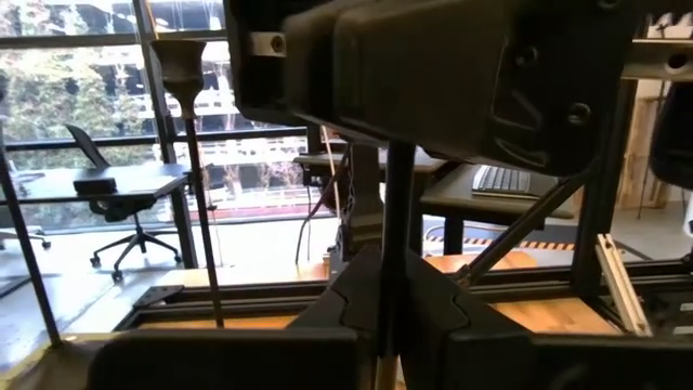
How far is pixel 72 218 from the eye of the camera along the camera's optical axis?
303.4 cm

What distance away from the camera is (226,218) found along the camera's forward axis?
331.9 cm

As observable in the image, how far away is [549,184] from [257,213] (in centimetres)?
283.1

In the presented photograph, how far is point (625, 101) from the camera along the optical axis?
480 mm

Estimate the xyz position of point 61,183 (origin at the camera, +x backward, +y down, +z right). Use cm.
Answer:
(-187.2, -8.1, -155.9)

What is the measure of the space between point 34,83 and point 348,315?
12.846 ft

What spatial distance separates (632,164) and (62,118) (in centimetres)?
509.0

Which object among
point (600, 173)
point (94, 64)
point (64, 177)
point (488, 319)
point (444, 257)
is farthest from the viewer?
point (94, 64)

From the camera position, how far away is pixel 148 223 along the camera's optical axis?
2968 mm

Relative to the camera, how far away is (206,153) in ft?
10.371

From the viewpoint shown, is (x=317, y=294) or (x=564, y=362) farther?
(x=317, y=294)

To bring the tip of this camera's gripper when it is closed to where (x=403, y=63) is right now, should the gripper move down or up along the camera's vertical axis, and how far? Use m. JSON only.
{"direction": "up", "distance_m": 0.042}

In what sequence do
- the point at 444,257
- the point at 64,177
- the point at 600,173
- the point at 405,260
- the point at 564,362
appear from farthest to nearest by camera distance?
1. the point at 64,177
2. the point at 444,257
3. the point at 600,173
4. the point at 405,260
5. the point at 564,362

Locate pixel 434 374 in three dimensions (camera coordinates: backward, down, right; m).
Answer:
(-0.063, 0.032, 0.015)

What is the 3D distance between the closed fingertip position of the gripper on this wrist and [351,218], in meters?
0.399

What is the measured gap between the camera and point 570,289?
585 mm

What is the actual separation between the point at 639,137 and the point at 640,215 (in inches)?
28.10

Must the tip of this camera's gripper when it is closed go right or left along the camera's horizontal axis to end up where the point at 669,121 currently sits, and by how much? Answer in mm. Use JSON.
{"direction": "right", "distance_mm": 82}

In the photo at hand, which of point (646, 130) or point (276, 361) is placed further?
point (646, 130)

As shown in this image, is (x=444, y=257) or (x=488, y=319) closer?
(x=488, y=319)

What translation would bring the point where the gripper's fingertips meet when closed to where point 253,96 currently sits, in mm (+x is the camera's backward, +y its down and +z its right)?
(-32, -60, -49)

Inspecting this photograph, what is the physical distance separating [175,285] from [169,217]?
265.4cm

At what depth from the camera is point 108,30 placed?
278.9 centimetres

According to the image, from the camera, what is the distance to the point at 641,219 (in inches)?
121.20

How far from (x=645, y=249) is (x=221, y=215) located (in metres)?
3.459

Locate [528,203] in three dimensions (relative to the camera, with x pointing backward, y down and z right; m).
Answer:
(-0.829, 0.011, 0.426)

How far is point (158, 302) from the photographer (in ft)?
1.907
